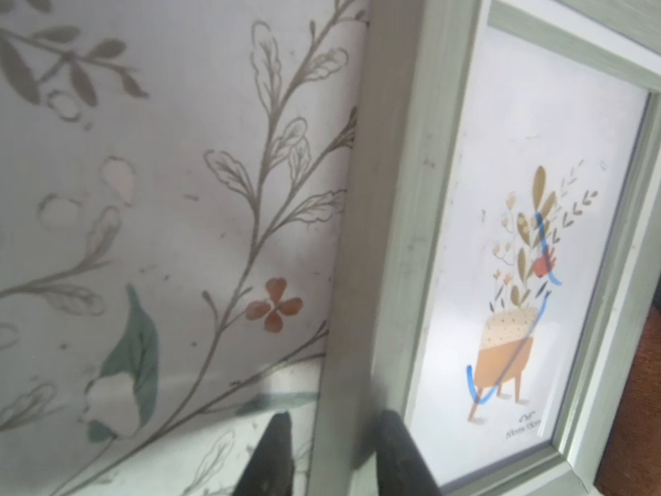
Query: please estimate depth for the spot at (650,231)
Use a full sentence.
Result: From where the picture was taken, the spot at (650,231) is about 5.7 inches away.
Query: For my depth test, please say which of the spot at (561,315) and the spot at (123,486) is the farther object. Use a full sentence.
Result: Of the spot at (561,315) and the spot at (123,486), the more remote from the camera is the spot at (561,315).
Query: If you measured from the camera, would the spot at (388,337) or the spot at (641,356) be closer? Use a full sentence.
Result: Between the spot at (388,337) and the spot at (641,356), the one that comes first in depth is the spot at (388,337).
